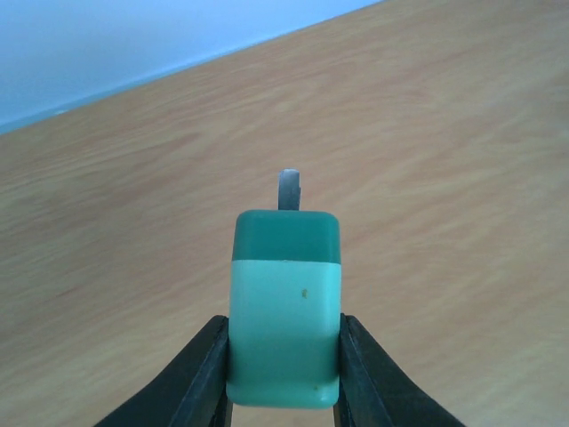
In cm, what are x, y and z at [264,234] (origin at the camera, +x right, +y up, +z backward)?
(-0.4, -0.6, -8.4)

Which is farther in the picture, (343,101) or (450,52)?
(450,52)

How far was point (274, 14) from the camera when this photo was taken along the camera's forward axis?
1.001ft

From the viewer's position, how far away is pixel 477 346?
0.215 metres

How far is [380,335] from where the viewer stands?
0.216 metres

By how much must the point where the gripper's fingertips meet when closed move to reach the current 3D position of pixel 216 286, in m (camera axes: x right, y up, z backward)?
(-0.043, -0.015, -0.130)

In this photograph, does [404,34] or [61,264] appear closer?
[61,264]

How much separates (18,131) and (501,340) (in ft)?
1.232

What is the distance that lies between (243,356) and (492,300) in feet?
0.694

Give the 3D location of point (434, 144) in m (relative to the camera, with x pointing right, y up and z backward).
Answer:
(0.121, 0.053, -0.275)

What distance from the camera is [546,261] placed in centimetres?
23.9

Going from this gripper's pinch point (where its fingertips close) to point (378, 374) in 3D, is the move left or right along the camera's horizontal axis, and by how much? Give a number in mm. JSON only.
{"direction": "right", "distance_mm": 16}

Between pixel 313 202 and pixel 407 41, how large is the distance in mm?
190

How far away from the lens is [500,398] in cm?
20.4

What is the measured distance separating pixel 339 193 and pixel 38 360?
21.8 centimetres

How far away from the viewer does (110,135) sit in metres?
0.269

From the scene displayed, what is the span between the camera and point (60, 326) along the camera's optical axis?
21.2 cm

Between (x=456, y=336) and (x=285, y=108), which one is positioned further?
(x=285, y=108)

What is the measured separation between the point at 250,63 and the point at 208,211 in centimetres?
14.2

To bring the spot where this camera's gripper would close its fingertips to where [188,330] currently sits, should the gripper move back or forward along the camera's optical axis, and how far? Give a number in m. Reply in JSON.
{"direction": "forward", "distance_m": 0.119}

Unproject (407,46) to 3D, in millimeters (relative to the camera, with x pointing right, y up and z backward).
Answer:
(115, 150, -317)

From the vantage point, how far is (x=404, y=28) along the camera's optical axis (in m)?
0.326

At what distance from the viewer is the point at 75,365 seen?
0.670ft

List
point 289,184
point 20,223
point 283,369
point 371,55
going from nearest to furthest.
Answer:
point 283,369
point 289,184
point 20,223
point 371,55

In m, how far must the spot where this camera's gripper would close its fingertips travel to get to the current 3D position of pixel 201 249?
0.150

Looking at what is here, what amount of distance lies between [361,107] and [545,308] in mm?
194

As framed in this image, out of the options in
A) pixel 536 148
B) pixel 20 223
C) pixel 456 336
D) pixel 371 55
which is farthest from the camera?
pixel 371 55
